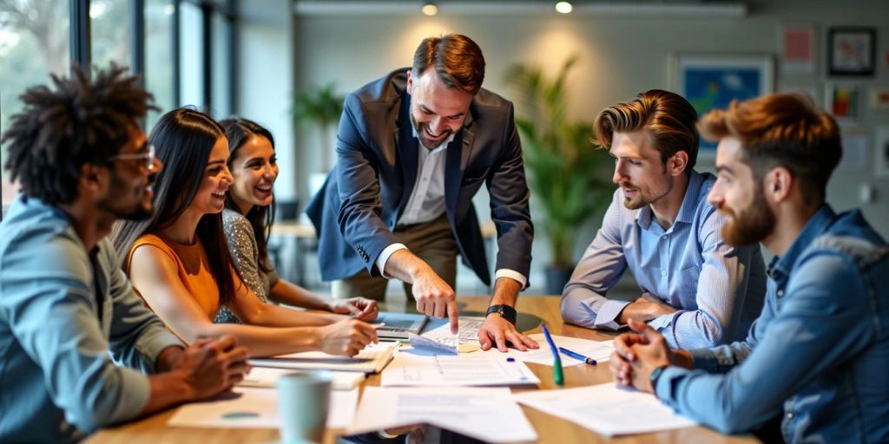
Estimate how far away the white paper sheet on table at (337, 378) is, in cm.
152.4
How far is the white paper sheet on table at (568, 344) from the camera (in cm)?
184.4
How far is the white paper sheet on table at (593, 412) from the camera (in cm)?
136.9
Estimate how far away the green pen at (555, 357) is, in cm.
158.3
